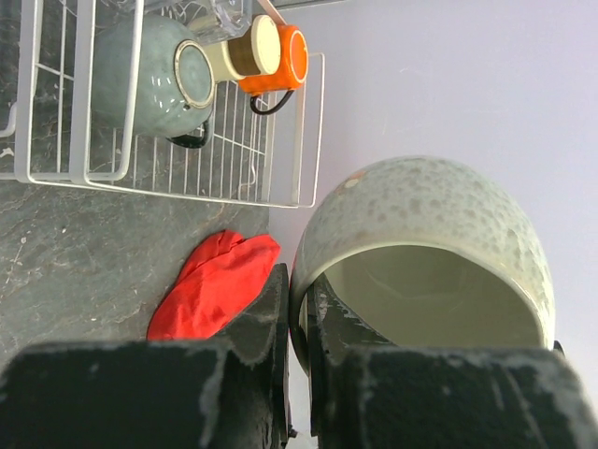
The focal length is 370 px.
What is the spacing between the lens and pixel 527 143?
0.643 meters

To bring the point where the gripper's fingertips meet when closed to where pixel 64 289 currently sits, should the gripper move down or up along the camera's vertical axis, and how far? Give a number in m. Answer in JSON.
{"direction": "down", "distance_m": 0.043}

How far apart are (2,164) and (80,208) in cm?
7.7

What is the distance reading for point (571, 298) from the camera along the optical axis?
64.4cm

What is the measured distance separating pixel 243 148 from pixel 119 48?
383 millimetres

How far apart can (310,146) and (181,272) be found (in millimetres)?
408

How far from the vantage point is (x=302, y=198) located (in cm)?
80.0

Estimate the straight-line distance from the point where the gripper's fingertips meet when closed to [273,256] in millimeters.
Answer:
597

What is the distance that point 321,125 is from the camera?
2.524 ft

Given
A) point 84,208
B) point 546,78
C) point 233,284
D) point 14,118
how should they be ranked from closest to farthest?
point 14,118 → point 84,208 → point 233,284 → point 546,78

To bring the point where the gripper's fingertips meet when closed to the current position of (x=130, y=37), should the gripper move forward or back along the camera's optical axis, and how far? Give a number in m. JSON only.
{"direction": "forward", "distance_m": 0.111}

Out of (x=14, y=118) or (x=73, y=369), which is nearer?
(x=73, y=369)

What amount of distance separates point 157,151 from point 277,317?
0.412 m

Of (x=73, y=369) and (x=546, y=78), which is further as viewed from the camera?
(x=546, y=78)

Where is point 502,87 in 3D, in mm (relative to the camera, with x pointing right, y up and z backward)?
(355, 245, -649)

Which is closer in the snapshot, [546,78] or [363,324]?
[363,324]

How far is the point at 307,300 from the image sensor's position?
0.371 feet

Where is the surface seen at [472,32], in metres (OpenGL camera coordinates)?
(0.305, 0.348, -0.656)

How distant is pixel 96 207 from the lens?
37.1cm

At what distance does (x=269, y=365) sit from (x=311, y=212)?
720 mm

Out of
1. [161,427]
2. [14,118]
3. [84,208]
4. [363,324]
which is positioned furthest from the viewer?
[84,208]

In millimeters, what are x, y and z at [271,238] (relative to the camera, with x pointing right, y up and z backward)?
(-70, -30, -772)

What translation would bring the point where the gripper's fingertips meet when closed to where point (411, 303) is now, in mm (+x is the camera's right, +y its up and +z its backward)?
(53, -19, -24)

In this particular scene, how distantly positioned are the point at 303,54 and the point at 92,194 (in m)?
0.339

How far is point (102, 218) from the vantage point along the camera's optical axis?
1.241 ft

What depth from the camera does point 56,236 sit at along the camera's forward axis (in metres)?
0.332

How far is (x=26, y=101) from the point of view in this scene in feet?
0.822
